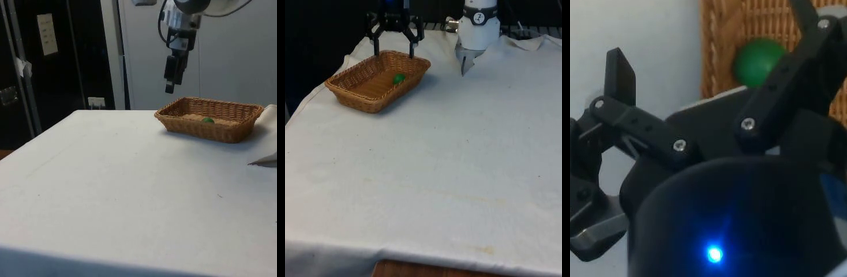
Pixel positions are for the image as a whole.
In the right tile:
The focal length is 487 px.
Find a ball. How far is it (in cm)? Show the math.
Location: (758, 63)
Endpoints: (739, 82), (770, 40)
Size in the image = sqrt((770 - 739)^2 + (82 - 40)^2) = 52 px
Physical size: about 4.1 cm
Distance from the camera = focal length * physical size / size in the image = 487 * 4.1 / 52 = 38.4 cm
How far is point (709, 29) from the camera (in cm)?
34.4
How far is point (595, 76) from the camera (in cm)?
43.8
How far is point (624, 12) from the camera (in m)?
0.41
